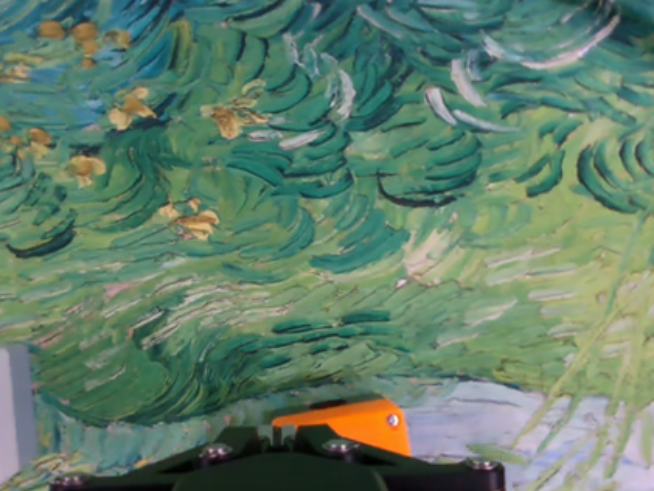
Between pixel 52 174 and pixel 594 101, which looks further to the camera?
pixel 594 101

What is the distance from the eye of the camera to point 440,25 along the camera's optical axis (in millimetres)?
469

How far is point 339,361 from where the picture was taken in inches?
17.65

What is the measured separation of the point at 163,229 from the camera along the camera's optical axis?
0.441 metres

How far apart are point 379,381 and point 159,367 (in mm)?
141

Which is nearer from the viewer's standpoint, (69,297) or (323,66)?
(69,297)

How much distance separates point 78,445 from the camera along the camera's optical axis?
42.6 centimetres

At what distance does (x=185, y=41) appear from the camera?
449 millimetres

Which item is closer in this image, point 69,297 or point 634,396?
point 69,297

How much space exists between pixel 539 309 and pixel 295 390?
0.167 metres

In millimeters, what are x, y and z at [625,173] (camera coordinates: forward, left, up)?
(478, -196, 47)

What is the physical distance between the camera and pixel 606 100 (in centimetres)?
47.9

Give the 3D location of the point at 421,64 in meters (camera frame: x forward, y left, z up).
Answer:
(0.466, -0.062, 0.118)

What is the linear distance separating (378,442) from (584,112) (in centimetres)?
25.8

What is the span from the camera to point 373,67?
0.463 m

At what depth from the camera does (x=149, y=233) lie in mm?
440

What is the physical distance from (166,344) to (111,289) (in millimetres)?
49

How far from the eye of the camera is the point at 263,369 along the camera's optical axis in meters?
0.443

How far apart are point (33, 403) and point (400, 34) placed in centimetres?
33.1

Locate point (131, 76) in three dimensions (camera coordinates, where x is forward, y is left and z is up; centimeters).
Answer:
(44.4, 12.5, 10.8)
